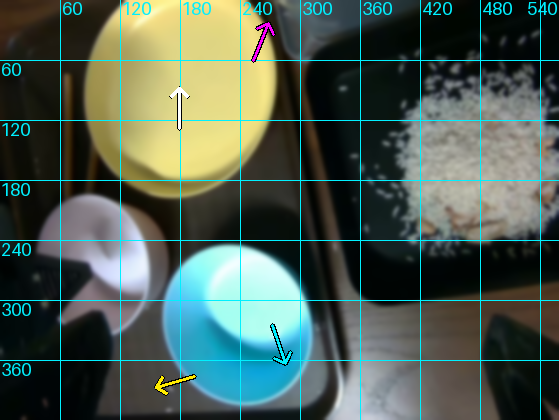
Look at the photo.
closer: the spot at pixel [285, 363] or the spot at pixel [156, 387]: spot at pixel [285, 363]
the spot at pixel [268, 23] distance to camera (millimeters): 310
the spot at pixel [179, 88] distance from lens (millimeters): 341
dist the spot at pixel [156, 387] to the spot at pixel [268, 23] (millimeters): 343
